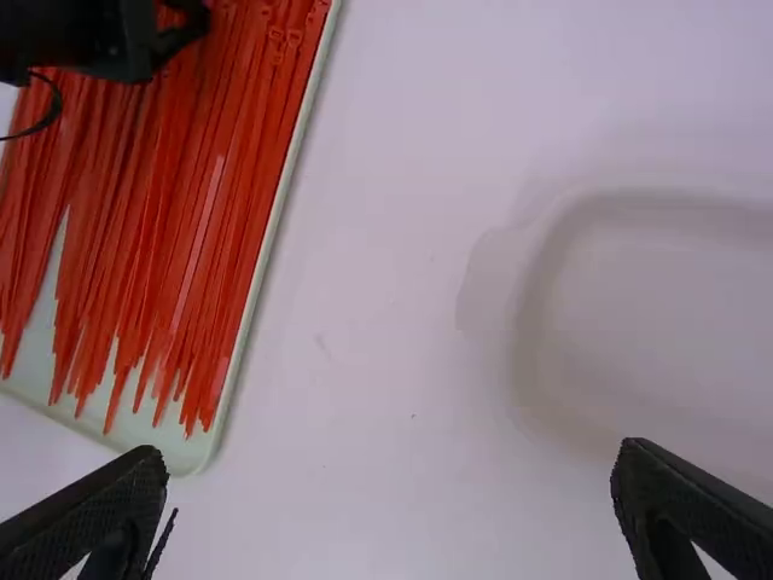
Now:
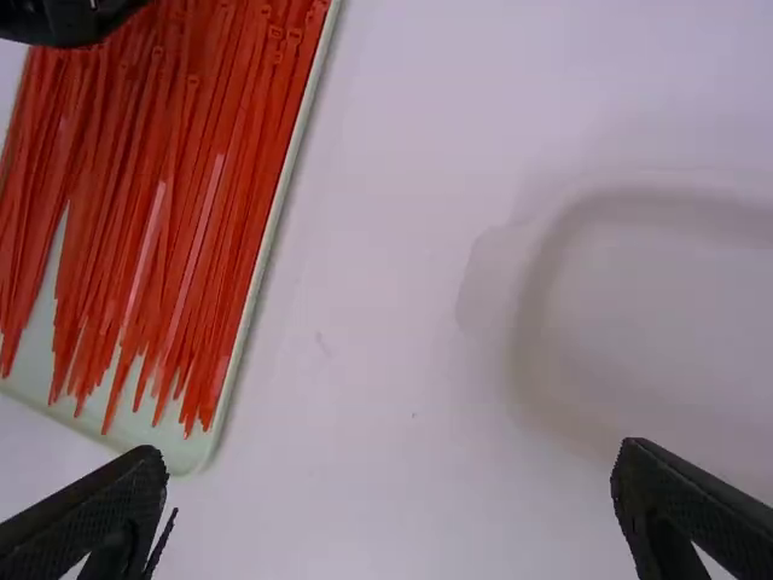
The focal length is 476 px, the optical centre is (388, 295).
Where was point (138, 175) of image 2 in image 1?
[138, 177]
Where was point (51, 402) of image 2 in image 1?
[51, 403]
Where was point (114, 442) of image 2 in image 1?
[114, 443]
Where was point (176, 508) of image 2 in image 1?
[177, 508]
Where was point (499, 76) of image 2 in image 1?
[499, 79]
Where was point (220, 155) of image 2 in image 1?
[220, 157]
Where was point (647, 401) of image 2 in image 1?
[647, 404]
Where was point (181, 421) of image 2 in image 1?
[182, 421]
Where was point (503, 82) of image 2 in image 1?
[502, 85]
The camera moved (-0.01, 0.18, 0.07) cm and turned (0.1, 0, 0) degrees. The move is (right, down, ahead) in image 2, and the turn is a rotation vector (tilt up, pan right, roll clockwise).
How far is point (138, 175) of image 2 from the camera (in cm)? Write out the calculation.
Match in image 1: (138, 177)
Lens distortion: small
Without the rotation = (138, 177) rotated by (-0.1, 0, 0) degrees = (138, 178)
Shift in y = 178 - 175 = 3 px, too small to triangulate
Depth by eye ~ 34.6 cm
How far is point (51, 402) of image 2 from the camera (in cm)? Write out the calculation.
Match in image 1: (51, 403)
Lens distortion: small
Without the rotation = (51, 403) rotated by (-0.1, 0, 0) degrees = (51, 404)
Shift in y = 404 - 402 = 2 px, too small to triangulate
Depth by eye ~ 36.7 cm
